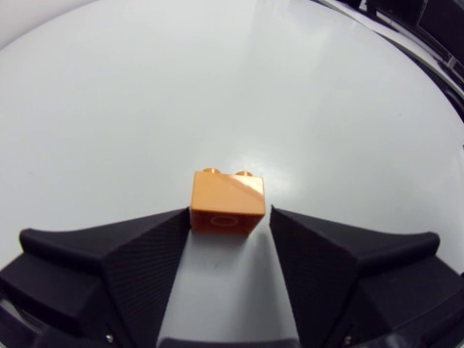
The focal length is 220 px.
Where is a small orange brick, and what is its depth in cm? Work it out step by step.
Position in the image: (229, 195)
Edges: (191, 198), (264, 204)
Size in pixels = √((264 - 191)² + (204 - 198)²) = 73 px
True size ≈ 3.9 cm
Distance from the camera = focal length × true size / size in pixels = 220 × 3.9 / 73 = 11.8 cm
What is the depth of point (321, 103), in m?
0.201
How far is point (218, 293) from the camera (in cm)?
9.3
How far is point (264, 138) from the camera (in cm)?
15.9
